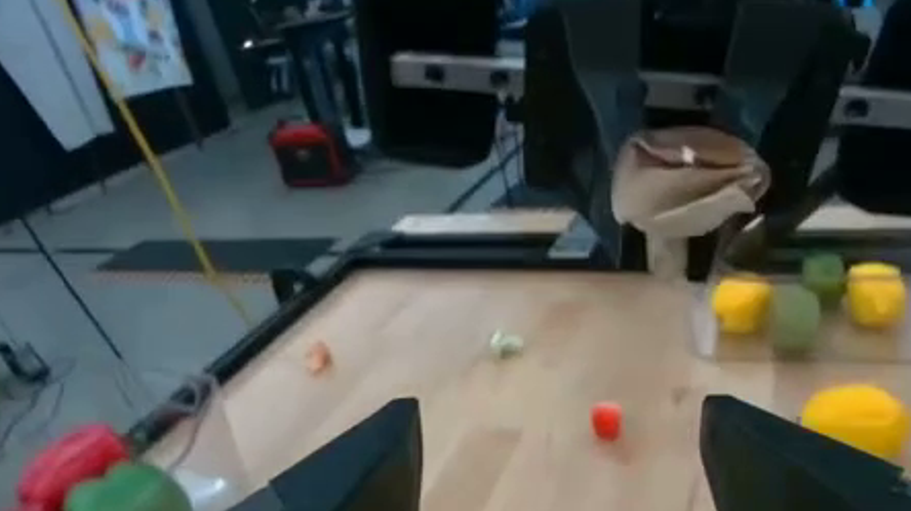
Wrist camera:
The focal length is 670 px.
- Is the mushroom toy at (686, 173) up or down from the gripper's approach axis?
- up
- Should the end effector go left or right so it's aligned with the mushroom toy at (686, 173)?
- right
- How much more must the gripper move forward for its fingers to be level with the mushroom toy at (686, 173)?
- 19 millimetres
